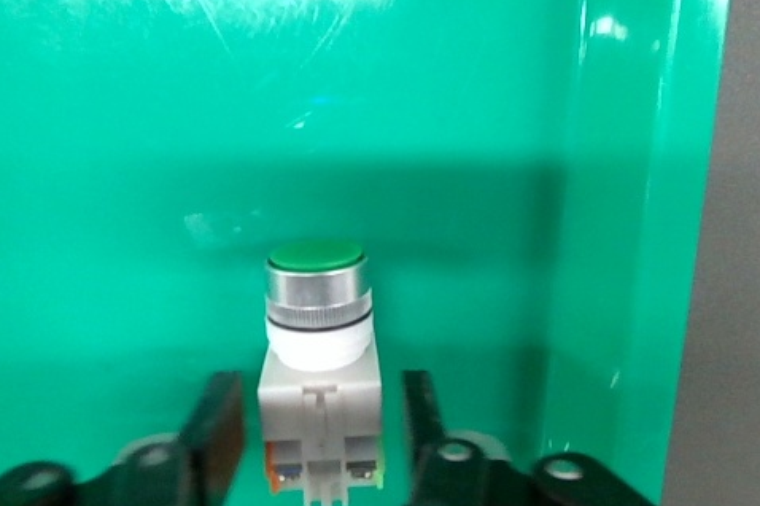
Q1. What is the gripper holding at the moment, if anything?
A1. Nothing that can be seen

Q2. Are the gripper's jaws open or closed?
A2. The gripper is open, with a gap between its two dark fingers.

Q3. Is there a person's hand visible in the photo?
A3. No, there is no hand in view.

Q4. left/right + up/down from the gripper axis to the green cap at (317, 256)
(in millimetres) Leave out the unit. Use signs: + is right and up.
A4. (-1, +47)

